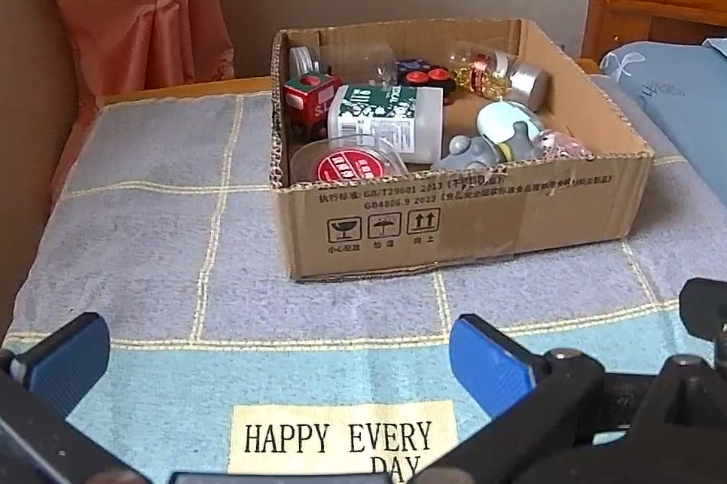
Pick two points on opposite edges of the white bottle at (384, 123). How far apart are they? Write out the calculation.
Real span ≈ 8.2 cm
Endpoints: (327, 120), (442, 126)
Apparent span = √((442 − 327)² + (126 − 120)²) = 115 px
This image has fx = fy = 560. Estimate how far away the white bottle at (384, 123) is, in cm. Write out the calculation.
Depth = focal length × real span ÷ apparent span = 560 × 8.2 ÷ 115 = 39.9 cm
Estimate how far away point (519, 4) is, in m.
1.01
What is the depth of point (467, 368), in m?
0.13
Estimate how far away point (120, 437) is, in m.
0.28
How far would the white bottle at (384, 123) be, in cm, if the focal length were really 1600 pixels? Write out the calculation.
Depth = focal length × real span ÷ apparent span = 1600 × 8.2 ÷ 115 = 114.1 cm
